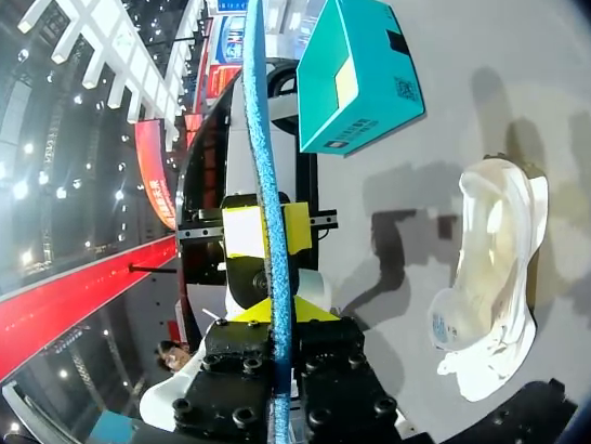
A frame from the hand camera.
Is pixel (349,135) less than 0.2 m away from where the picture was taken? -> No.
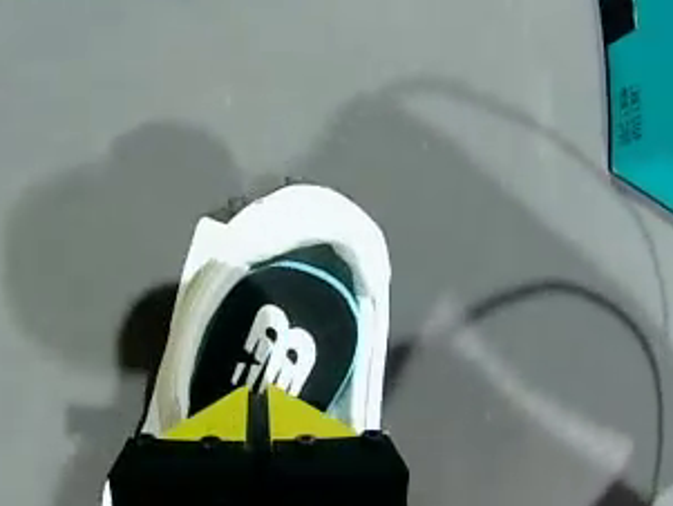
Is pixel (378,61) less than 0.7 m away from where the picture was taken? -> Yes.
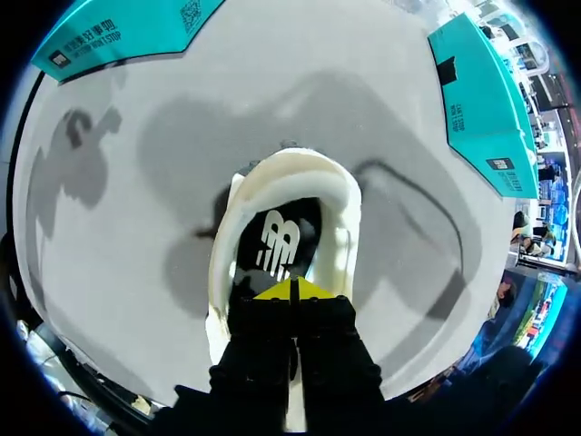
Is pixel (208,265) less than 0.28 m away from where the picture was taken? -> Yes.
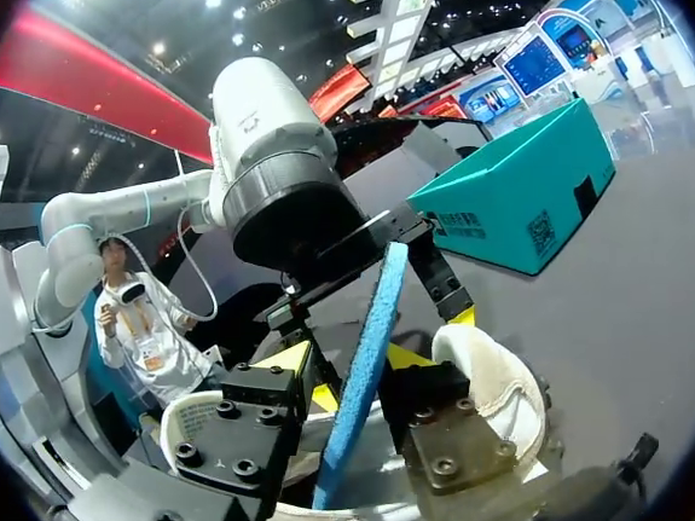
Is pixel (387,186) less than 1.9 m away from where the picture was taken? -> No.
